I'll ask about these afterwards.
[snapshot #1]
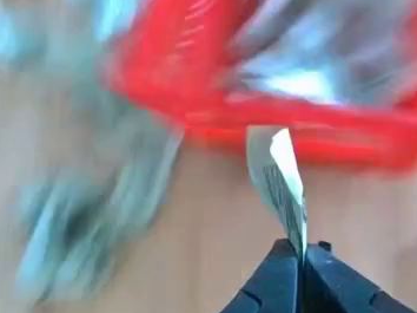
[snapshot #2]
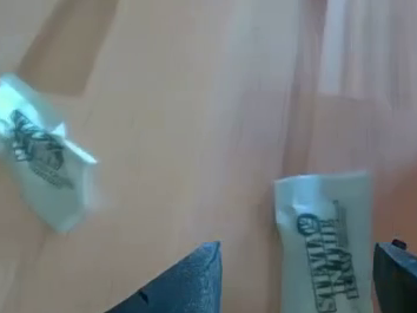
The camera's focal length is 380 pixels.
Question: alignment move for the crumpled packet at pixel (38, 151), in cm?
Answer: Jog 9.5 centimetres left and 2.0 centimetres up.

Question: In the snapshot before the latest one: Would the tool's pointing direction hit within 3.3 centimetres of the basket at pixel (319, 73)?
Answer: No

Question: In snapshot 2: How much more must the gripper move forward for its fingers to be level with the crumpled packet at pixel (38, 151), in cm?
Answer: Around 4.2 centimetres forward.

